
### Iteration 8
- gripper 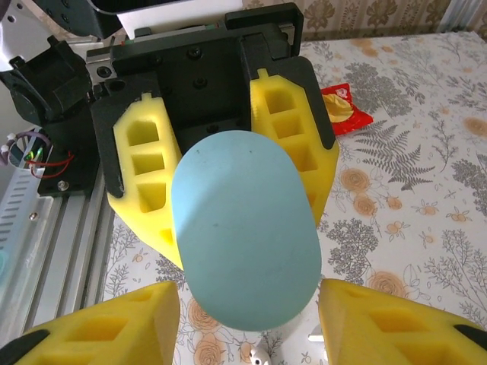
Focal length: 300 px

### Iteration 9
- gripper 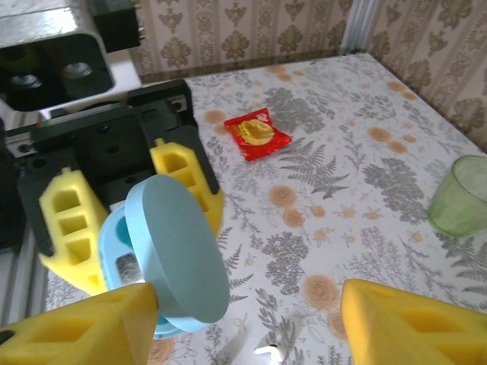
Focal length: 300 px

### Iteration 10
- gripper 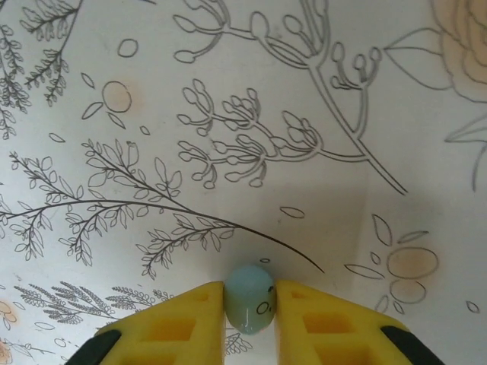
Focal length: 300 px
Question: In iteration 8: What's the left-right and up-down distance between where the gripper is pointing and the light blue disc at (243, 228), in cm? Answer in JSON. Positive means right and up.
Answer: {"right_cm": -0.2, "up_cm": 2.5}

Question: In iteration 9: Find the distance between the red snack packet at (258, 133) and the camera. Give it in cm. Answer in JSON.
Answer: {"value_cm": 50.9}

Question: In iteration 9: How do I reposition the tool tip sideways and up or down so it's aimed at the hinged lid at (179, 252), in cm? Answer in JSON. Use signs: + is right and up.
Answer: {"right_cm": -2.4, "up_cm": 0.6}

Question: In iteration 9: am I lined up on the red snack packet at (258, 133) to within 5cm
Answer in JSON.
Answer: {"value": false}

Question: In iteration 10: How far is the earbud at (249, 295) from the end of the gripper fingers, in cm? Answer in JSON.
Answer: {"value_cm": 0.8}

